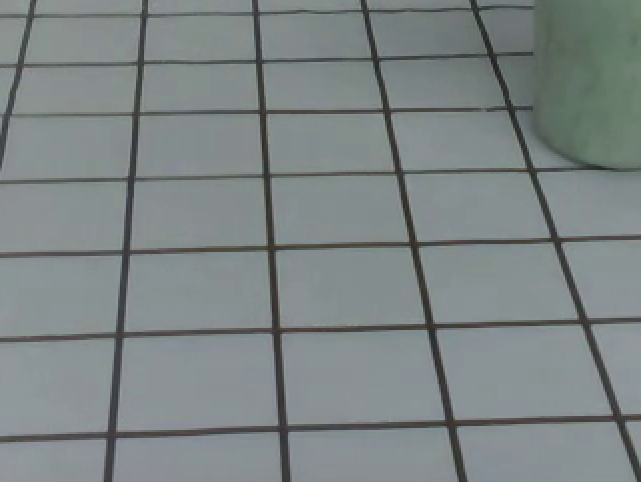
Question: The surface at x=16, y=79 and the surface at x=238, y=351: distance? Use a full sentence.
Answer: The vector from the surface at x=16, y=79 to the surface at x=238, y=351 has a length of 15.5 cm.

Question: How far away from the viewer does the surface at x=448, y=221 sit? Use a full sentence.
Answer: Relative to the camera, the surface at x=448, y=221 sits at a depth of 38.1 cm.

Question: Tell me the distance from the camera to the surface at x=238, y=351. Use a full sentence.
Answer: From the lens, the surface at x=238, y=351 is about 33.4 cm away.

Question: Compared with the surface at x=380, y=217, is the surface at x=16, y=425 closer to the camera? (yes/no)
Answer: Yes.

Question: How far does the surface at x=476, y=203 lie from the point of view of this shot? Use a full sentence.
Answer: The camera is separated from the surface at x=476, y=203 by 38.8 cm.

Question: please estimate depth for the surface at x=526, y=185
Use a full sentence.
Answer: The distance from the camera to the surface at x=526, y=185 comes out to 39.6 cm.

